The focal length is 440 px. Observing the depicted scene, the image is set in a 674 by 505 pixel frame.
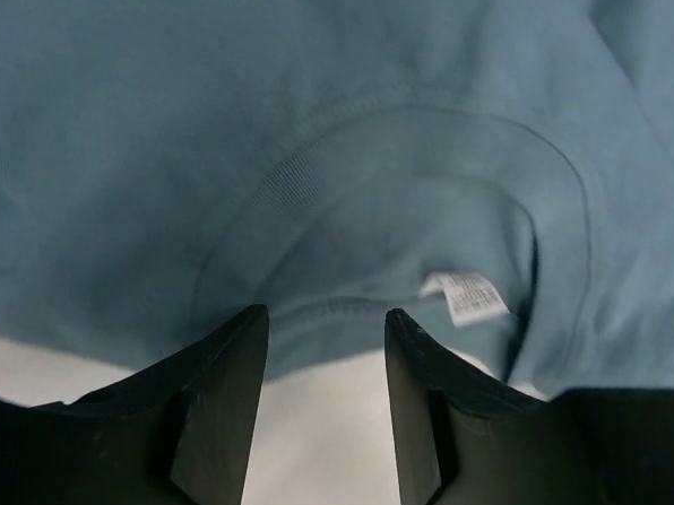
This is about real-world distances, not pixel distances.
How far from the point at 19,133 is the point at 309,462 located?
168mm

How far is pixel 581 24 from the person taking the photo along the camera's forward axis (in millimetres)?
151

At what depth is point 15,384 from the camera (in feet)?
0.43

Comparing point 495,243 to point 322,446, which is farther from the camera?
point 322,446

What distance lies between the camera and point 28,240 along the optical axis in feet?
0.39

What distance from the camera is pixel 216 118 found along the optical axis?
12.8 centimetres

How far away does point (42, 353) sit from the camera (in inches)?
5.23

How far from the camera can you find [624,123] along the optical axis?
17.4 cm

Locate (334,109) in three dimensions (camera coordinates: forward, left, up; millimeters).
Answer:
(137, 1, 44)

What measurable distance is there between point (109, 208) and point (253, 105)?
51 millimetres

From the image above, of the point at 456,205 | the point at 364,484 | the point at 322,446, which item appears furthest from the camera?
the point at 364,484

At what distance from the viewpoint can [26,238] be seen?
120mm

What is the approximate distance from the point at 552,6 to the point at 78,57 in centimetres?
14.3

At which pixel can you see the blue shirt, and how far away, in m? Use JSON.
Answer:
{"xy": [345, 124], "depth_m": 0.140}

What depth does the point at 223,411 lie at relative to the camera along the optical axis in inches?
3.76

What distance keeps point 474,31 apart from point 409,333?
0.323ft

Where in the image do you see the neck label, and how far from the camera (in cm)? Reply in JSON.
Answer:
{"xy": [467, 296], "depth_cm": 17.2}

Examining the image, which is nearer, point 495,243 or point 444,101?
point 444,101

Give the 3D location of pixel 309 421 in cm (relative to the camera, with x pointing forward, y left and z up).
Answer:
(18.8, 1.2, -7.3)
